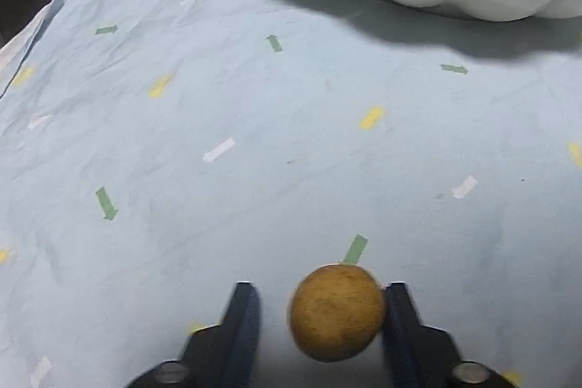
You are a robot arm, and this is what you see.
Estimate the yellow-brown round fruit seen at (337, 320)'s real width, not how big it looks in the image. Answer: about 0.027 m
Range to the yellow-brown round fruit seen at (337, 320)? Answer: about 0.105 m
